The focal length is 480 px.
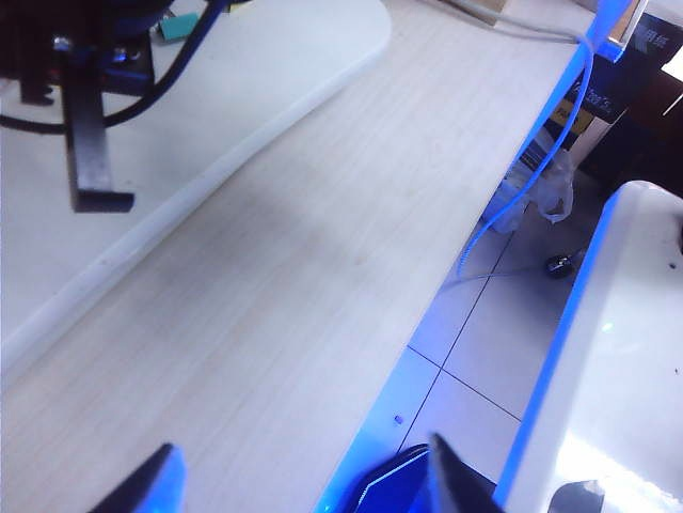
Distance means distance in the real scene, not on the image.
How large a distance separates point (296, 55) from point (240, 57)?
0.04 meters

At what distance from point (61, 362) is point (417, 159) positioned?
0.28 m

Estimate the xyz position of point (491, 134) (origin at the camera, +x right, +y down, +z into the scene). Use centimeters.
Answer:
(12.3, -10.8, 42.5)

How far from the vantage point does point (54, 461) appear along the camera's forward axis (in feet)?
0.81

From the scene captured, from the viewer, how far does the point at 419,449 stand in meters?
1.02

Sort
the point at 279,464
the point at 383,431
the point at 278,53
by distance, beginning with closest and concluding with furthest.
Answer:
the point at 279,464 < the point at 278,53 < the point at 383,431

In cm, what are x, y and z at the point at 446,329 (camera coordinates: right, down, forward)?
(23.3, 17.4, 117.6)

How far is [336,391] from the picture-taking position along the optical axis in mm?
291

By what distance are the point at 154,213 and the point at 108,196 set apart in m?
0.10

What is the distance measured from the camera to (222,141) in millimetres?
290

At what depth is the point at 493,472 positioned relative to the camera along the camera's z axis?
3.390 ft

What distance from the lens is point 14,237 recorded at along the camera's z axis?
23.7 cm

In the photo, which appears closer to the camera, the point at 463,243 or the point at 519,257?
the point at 463,243

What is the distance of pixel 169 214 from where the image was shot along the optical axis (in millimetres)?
266

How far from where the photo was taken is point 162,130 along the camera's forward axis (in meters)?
0.28

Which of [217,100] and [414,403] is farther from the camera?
[414,403]

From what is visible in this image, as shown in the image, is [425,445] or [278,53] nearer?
[278,53]

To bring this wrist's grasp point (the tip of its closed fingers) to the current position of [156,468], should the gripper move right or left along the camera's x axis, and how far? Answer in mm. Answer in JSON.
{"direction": "left", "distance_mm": 25}

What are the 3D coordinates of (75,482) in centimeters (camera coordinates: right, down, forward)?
(-13.8, 11.2, 24.3)

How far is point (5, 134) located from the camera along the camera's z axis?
26.3 centimetres

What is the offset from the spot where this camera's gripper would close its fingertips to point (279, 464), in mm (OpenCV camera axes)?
(-30, 75, 171)

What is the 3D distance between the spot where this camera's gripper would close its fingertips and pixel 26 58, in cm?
14.5

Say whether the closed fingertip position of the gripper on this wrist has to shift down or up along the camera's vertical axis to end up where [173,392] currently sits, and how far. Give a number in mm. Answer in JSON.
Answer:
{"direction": "down", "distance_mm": 37}

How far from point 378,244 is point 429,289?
48 mm

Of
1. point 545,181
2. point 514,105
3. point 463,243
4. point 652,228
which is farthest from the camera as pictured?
point 545,181

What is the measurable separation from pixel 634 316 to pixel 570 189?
1.06 meters

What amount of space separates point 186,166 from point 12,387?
14.9 centimetres
